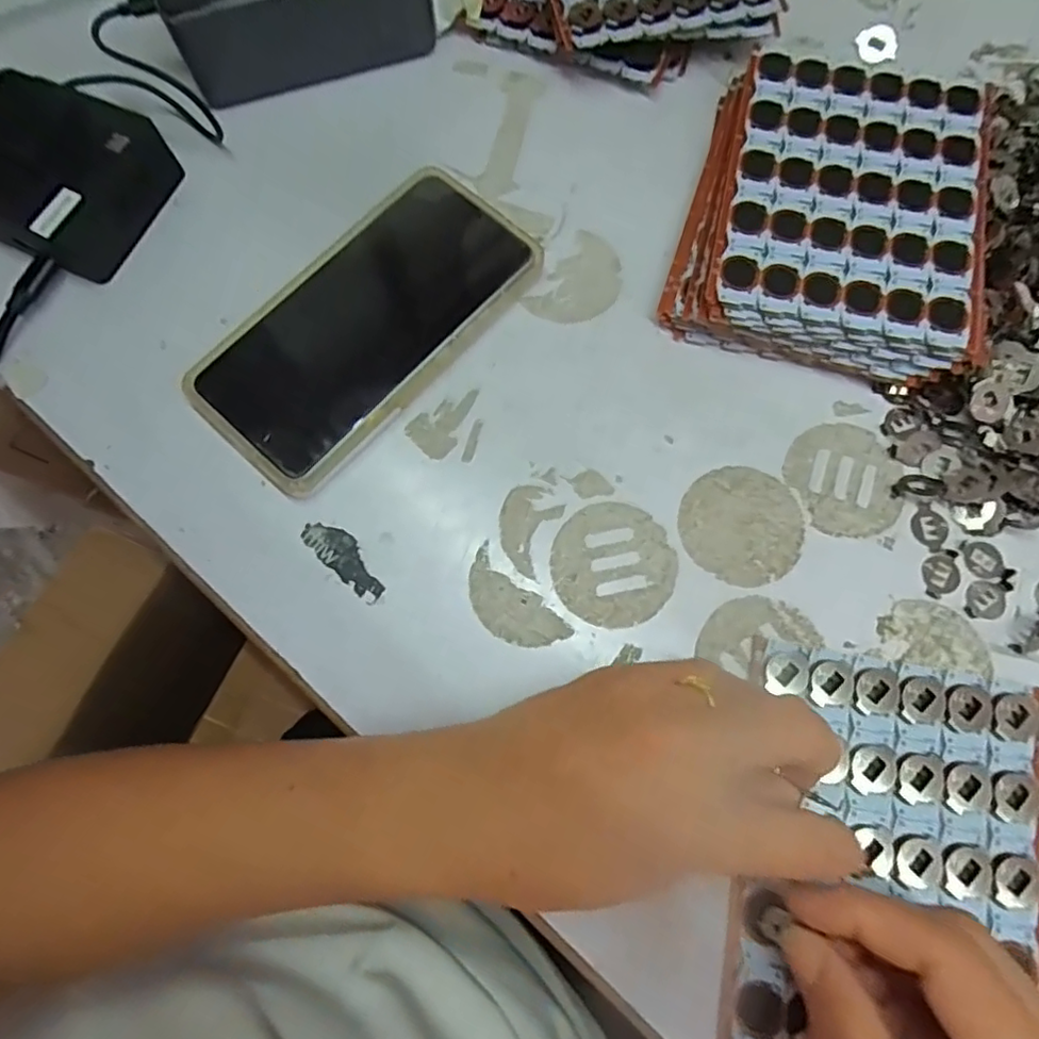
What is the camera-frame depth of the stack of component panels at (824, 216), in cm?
31.1
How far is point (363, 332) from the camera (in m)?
0.299
